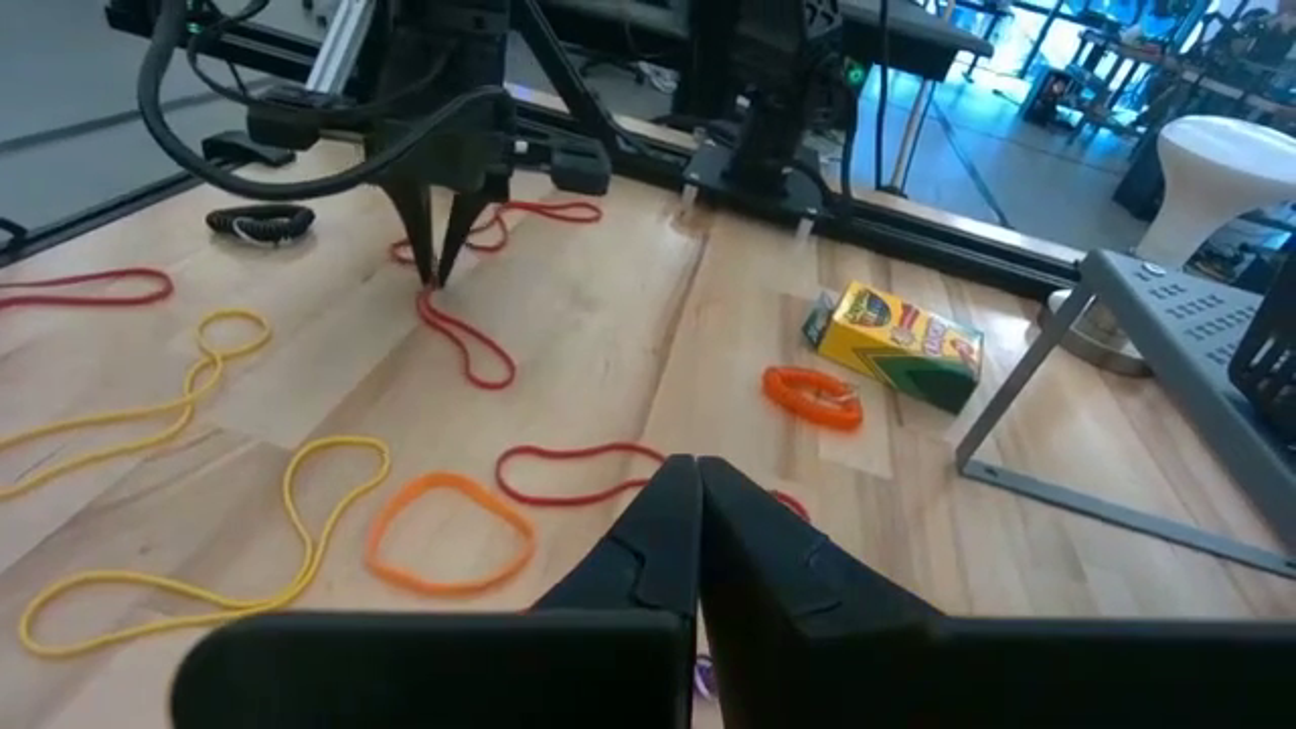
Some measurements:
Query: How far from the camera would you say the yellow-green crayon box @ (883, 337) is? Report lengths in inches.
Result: 16 inches
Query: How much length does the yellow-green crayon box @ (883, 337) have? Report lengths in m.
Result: 0.11 meters
